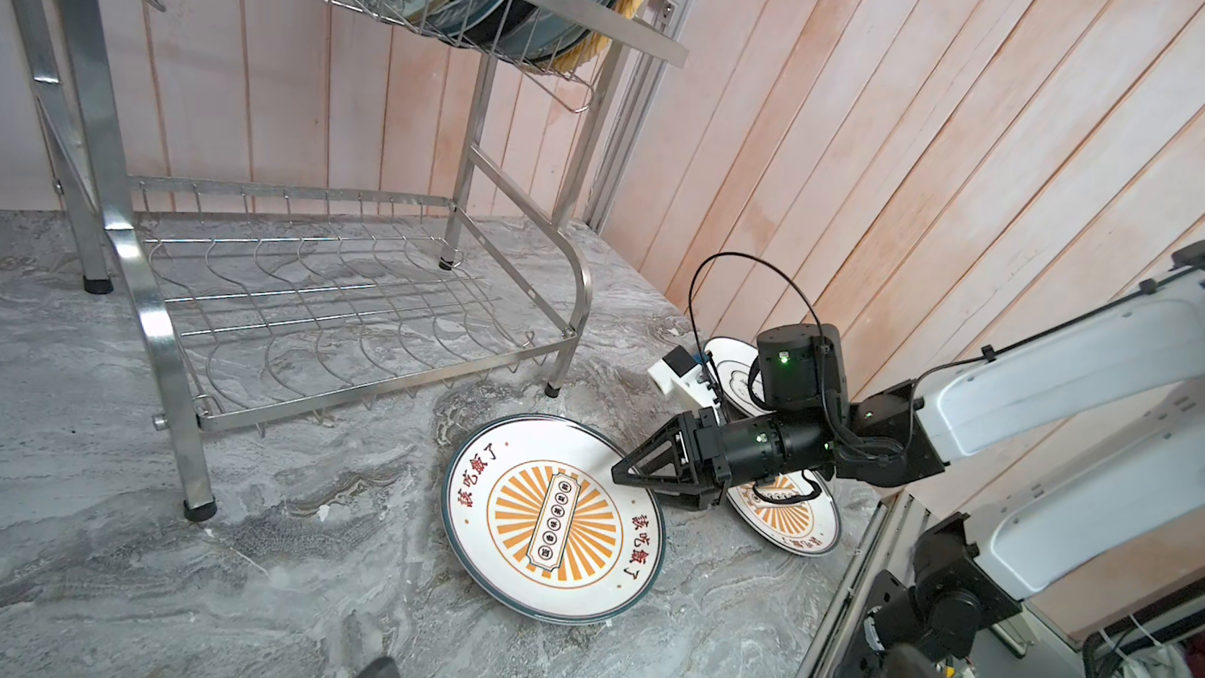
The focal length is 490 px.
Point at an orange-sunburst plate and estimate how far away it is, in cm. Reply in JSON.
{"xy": [550, 526], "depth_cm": 42.4}
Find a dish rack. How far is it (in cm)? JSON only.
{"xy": [153, 314], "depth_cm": 24.5}
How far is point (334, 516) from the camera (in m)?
0.35
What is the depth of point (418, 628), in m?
0.33
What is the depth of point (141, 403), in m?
0.35
